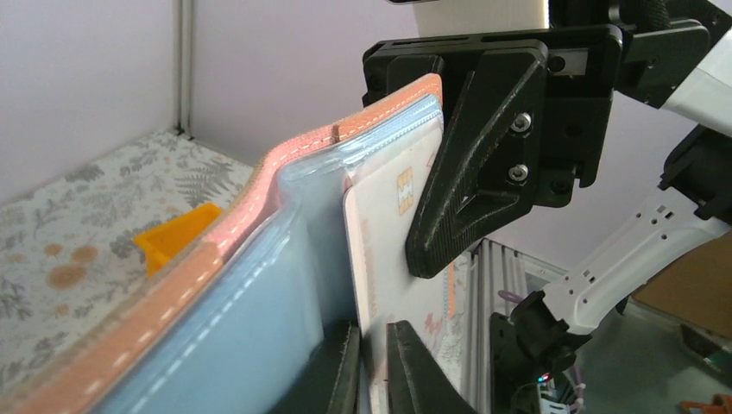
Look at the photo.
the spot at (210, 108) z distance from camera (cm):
81.6
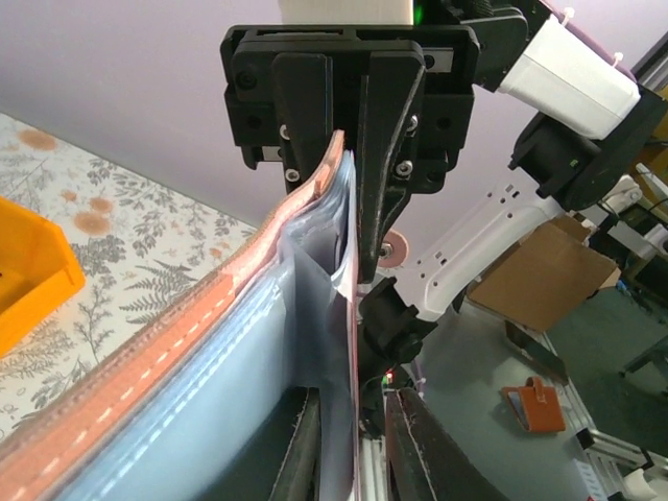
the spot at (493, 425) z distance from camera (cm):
69.1
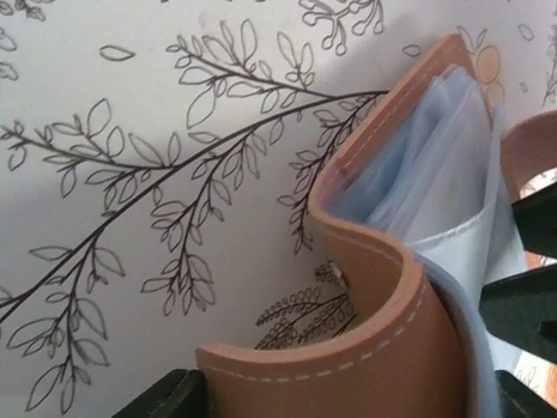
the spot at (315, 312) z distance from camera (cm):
12.4
